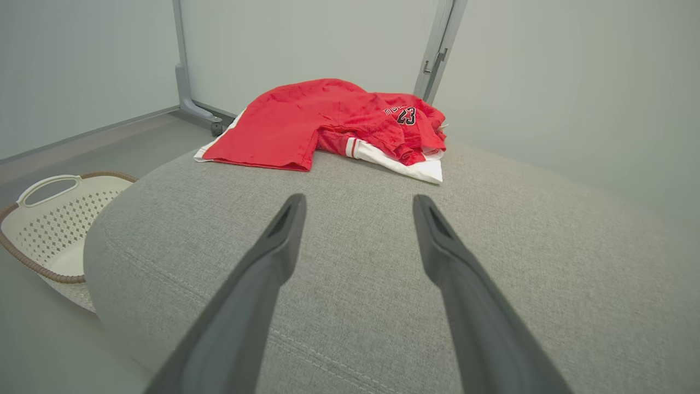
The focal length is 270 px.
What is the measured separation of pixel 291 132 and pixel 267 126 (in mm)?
58

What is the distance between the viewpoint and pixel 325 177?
0.328 metres

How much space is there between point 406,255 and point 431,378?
98 mm

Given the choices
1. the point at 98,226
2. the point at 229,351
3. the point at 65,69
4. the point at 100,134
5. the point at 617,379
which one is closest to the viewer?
the point at 229,351

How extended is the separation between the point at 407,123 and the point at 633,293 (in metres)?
0.312

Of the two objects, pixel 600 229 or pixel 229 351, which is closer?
pixel 229 351

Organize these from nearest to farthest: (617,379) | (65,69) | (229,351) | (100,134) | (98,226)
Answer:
1. (229,351)
2. (617,379)
3. (98,226)
4. (65,69)
5. (100,134)

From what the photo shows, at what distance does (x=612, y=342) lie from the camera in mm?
209

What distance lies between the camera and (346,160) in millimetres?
361

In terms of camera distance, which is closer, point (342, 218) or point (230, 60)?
point (342, 218)

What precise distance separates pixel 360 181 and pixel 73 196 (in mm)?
648

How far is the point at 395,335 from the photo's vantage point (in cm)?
20.8

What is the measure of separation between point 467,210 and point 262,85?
0.887 metres

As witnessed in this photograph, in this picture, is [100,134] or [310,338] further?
[100,134]

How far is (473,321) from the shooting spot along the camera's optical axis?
0.061 m

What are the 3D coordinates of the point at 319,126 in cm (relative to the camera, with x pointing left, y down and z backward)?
(4.1, -8.5, -36.2)

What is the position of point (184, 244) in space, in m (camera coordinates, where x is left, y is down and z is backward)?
(0.157, 0.053, -0.252)

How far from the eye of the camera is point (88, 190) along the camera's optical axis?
57.2 cm

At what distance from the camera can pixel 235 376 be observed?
5.6cm

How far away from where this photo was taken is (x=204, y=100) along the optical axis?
110.2cm

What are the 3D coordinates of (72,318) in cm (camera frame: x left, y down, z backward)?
(50.7, 23.7, -45.7)

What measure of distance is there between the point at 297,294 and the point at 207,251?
0.095 meters

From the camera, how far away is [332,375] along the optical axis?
19.7 centimetres
